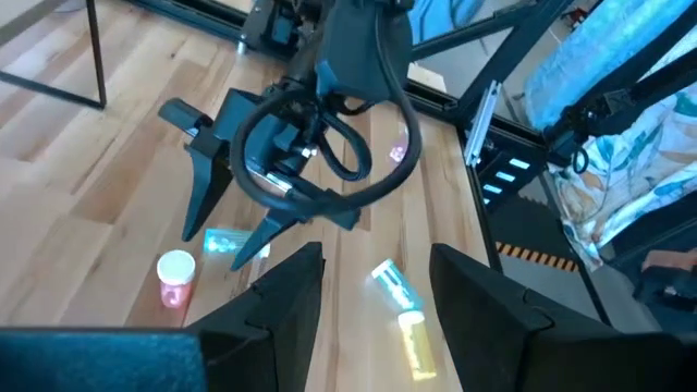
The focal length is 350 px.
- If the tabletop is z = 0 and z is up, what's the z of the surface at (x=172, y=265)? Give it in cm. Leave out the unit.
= 6.1
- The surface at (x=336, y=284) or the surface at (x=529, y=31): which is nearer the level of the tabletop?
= surface at (x=336, y=284)
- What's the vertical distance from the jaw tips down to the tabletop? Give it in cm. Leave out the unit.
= 24.9
